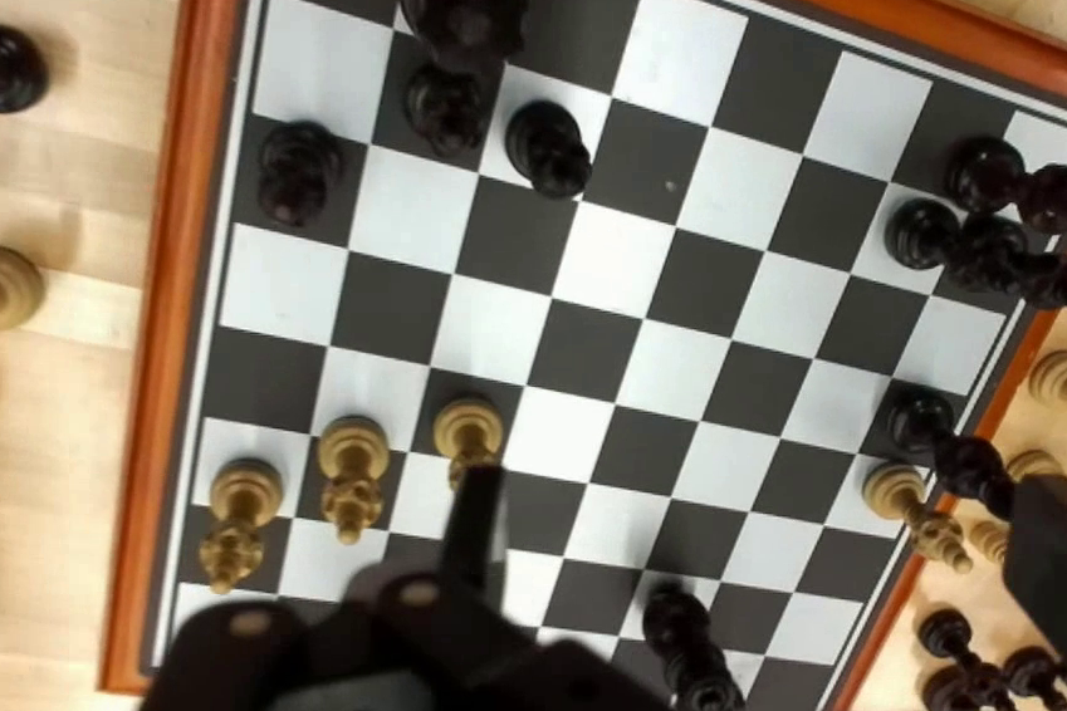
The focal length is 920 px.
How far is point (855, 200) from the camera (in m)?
0.366
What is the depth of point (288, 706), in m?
0.101
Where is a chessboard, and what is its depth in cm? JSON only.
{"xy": [617, 260], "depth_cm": 36.0}
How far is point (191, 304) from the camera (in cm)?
34.0
